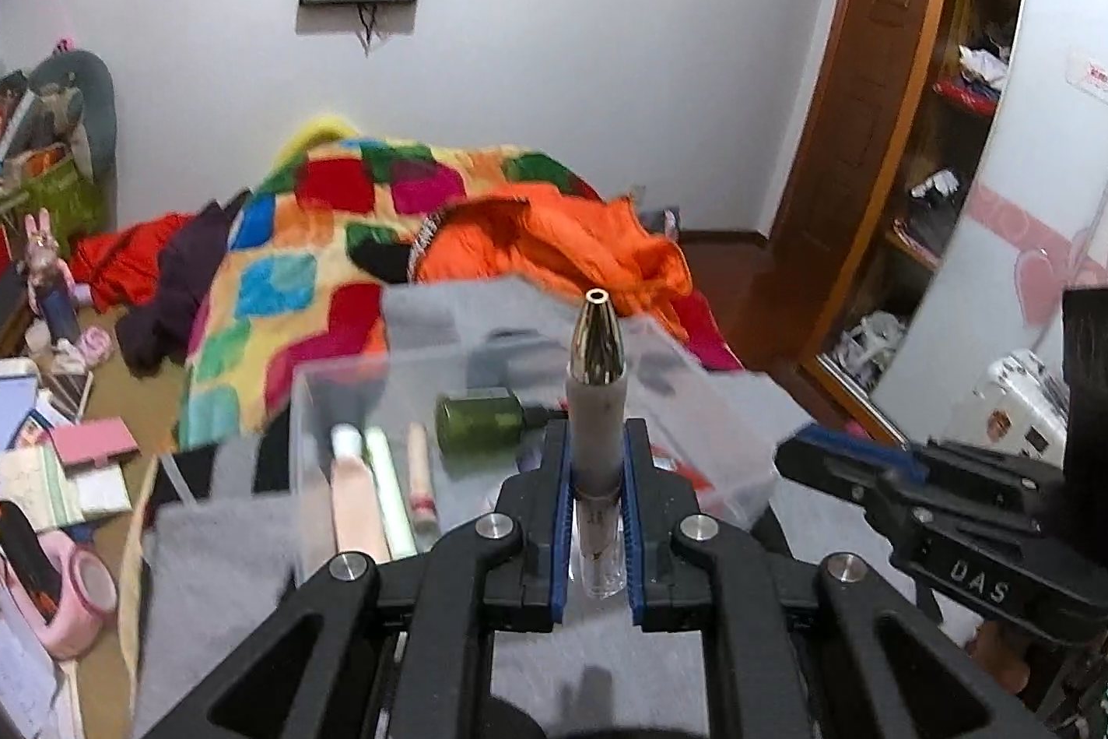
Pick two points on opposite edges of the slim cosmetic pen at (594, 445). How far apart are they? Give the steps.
Real size ≈ 1.1 cm
Opposite edges: (570, 445), (623, 445)
Apparent size = 623 - 570 = 53 px
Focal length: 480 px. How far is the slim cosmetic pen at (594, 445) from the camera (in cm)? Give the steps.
Distance = focal length × real size / apparent size = 480 × 1.1 / 53 = 10.0 cm
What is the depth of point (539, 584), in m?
0.069
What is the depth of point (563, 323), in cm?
54.9
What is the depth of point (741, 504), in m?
0.248
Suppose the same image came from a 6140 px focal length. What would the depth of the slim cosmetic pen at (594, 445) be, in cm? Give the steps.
Distance = focal length × real size / apparent size = 6140 × 1.1 / 53 = 127.4 cm
